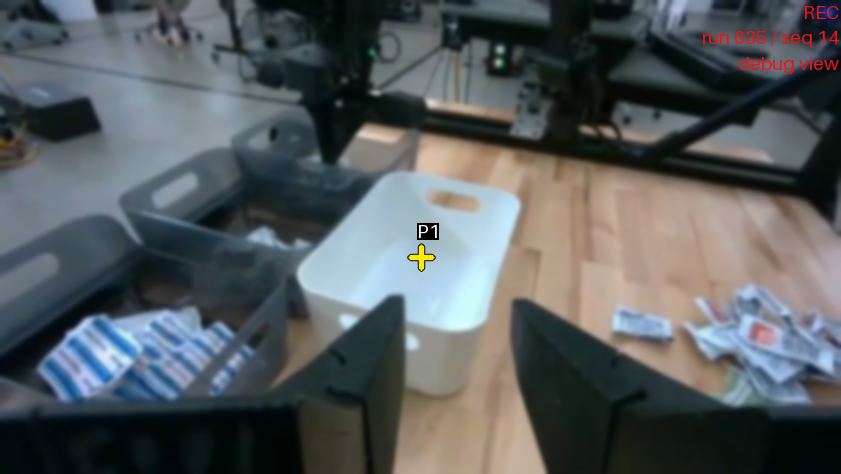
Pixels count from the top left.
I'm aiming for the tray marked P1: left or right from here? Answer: left
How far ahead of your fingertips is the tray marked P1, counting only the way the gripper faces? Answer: 12.6 in
